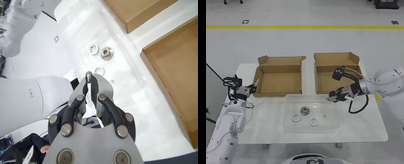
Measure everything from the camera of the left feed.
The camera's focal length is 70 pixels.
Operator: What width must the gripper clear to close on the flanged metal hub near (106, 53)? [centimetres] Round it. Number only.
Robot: 6
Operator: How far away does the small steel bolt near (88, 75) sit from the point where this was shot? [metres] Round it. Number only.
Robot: 0.13
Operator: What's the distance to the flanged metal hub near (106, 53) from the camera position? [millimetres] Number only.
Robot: 305
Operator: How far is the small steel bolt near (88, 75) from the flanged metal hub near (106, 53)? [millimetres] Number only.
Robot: 212
